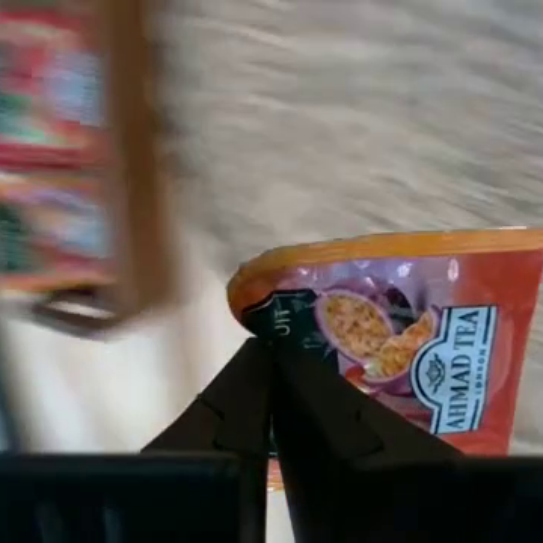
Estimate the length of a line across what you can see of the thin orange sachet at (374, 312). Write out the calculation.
Actual size ≈ 7.0 cm
Endpoints: (230, 282), (525, 345)
Size in the image = √((525 − 230)² + (345 − 282)²) = 302 px
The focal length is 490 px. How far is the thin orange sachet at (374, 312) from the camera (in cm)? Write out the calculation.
Distance = focal length × actual size / size in the image = 490 × 7.0 / 302 = 11.4 cm
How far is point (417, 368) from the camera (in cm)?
11.1
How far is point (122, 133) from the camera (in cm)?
24.1
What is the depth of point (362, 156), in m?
0.208
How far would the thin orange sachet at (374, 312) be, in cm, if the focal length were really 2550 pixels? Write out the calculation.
Distance = focal length × actual size / size in the image = 2550 × 7.0 / 302 = 59.1 cm
